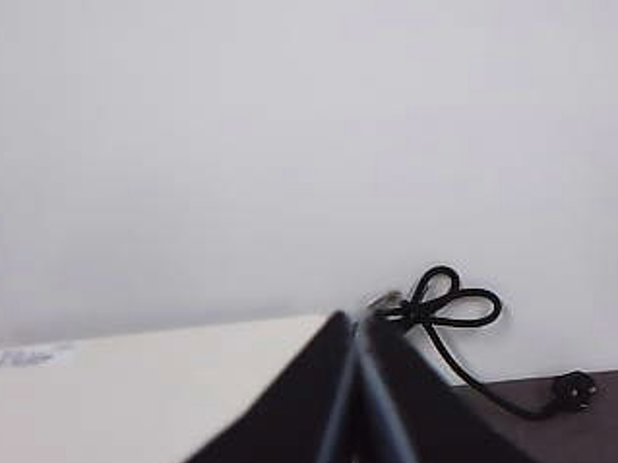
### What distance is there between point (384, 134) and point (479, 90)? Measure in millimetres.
Around 93 millimetres.

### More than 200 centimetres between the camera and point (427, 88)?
Nope.

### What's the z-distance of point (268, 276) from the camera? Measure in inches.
Around 33.4 inches.

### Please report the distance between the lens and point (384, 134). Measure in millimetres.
Around 773 millimetres.

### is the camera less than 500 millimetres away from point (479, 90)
Nope.

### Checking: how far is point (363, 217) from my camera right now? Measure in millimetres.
Around 813 millimetres.

